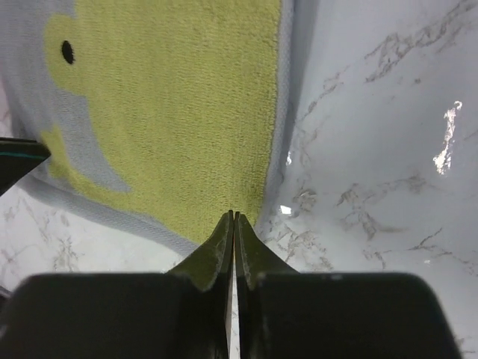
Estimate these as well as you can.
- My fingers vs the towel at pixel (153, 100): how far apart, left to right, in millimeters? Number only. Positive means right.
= -46
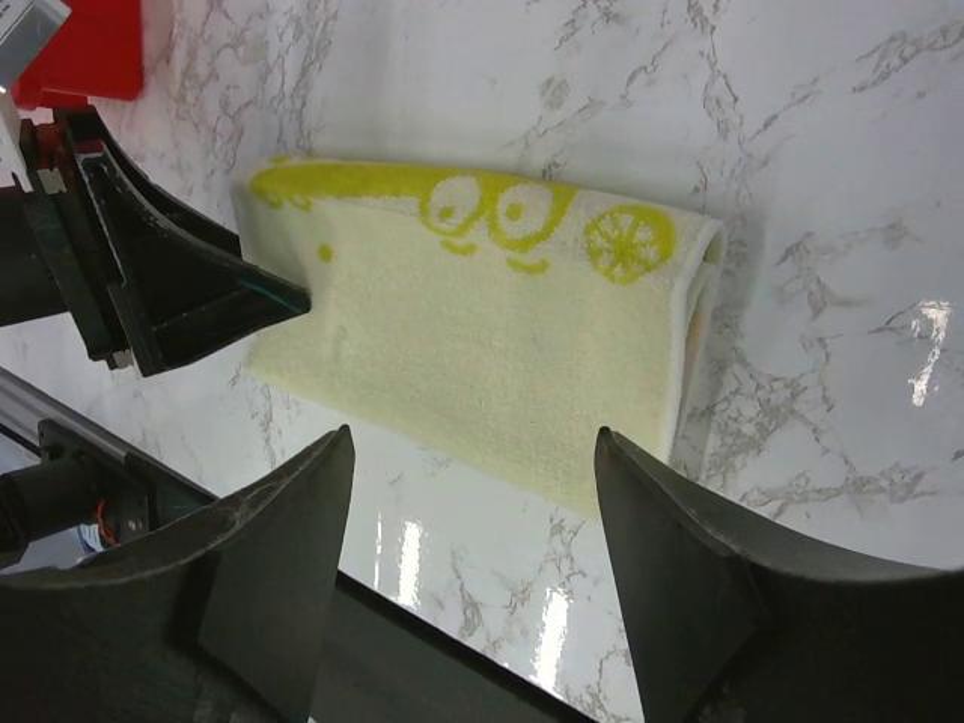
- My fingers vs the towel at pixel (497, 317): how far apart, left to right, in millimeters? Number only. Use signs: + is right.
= 10
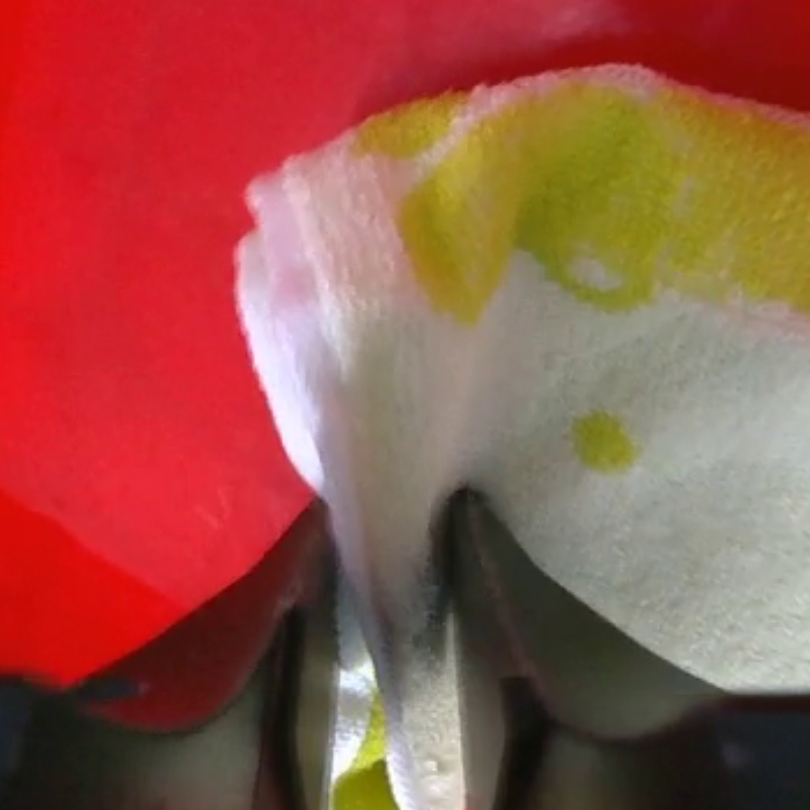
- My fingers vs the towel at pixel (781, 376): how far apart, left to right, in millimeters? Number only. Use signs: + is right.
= 50
